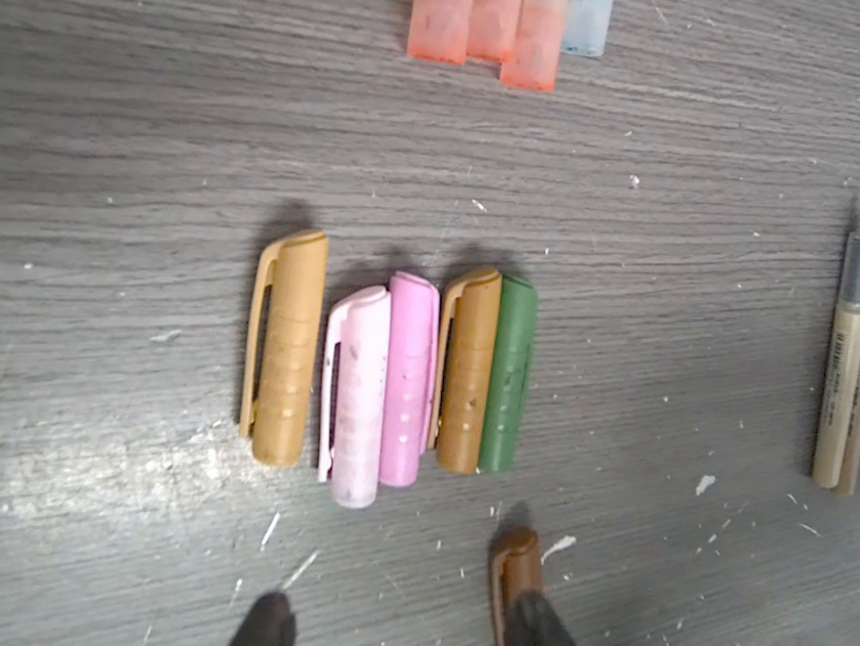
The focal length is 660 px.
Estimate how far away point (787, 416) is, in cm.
28.9
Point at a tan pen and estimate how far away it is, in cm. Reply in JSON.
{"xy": [276, 394], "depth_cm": 17.1}
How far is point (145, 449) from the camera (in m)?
0.169
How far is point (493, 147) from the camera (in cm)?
19.5
